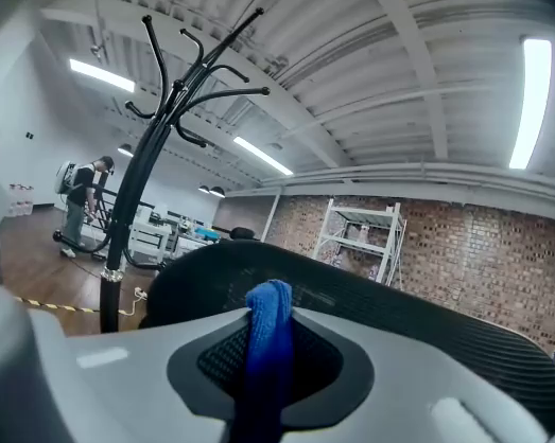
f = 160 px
<question>What's the camera depth reading for the coat rack at pixel (139, 174)? Measure in metres. No need to be exact. Reply in plain English.</question>
<answer>The depth is 0.3 m.</answer>
<question>From this vantage point, how far off is pixel (367, 266)? Measure in metres. No need to be exact. Reply in plain English.</question>
<answer>Maybe 2.3 m.</answer>
<question>In this image, is pixel (138, 300) over 3 m away from the camera? (Y/N)</question>
<answer>N</answer>
